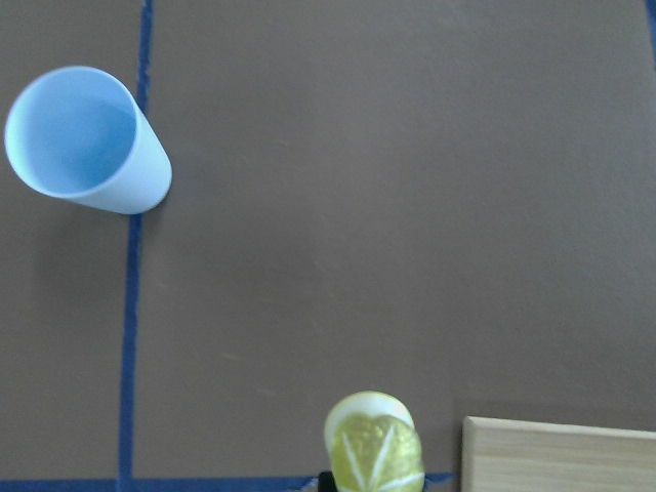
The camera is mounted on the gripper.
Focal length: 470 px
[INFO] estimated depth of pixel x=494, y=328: 32.6 centimetres.
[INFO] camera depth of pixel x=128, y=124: 31.6 centimetres.
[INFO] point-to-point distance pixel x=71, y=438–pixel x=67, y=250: 12.8 centimetres.
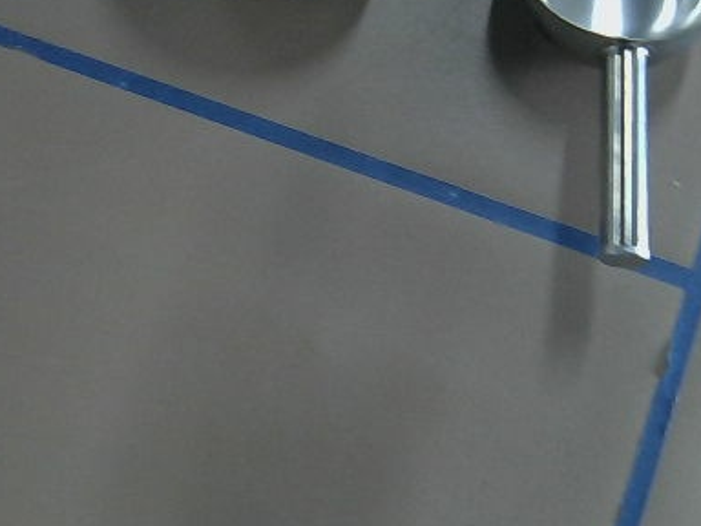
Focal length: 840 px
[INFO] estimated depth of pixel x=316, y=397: 38.5 centimetres.
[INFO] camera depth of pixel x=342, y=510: 37.7 centimetres.
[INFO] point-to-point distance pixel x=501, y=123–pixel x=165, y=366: 19.5 centimetres.
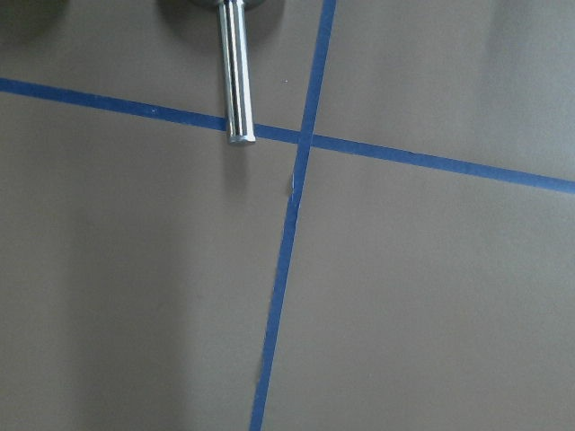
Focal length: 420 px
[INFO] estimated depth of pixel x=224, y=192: 32.6 centimetres.
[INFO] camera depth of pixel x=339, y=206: 33.5 centimetres.
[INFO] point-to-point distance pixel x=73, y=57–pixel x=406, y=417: 39.5 centimetres.
